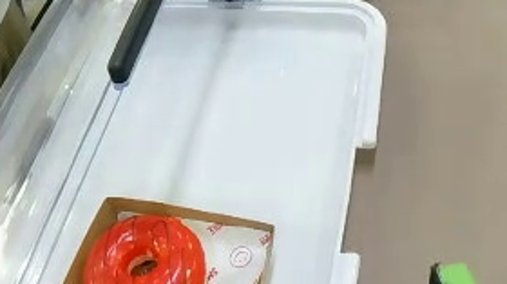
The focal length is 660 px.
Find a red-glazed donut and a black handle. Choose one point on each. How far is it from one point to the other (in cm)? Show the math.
Red-glazed donut: at (145, 275), depth ≈ 47.0 cm
Black handle: at (142, 18), depth ≈ 40.2 cm
Difference across the image ≈ 17.8 cm
Depth difference = 47.0 - 40.2 = 6.8 cm
Distance = √(difference across the image² + depth difference²) = √(17.8² + 6.8²) = 19.1 cm
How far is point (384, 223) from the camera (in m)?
0.494
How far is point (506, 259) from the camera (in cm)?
44.9
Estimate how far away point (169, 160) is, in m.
0.573
